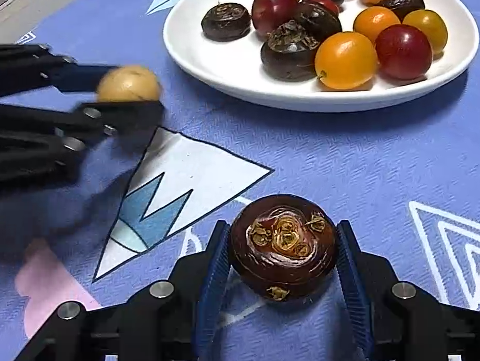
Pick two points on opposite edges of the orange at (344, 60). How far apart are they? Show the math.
Actual span ≈ 3.8 cm
Opposite edges: (315, 70), (375, 50)
Span in the image = √((375 - 315)² + (70 - 50)²) = 63 px
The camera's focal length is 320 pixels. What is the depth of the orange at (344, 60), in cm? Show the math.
Depth = focal length · actual span / span in the image = 320 · 3.8 / 63 = 19.3 cm
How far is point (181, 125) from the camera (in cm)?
20.2
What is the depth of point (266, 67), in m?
0.210
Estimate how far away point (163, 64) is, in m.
0.253
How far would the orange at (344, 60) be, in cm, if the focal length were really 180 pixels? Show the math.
Depth = focal length · actual span / span in the image = 180 · 3.8 / 63 = 10.9 cm
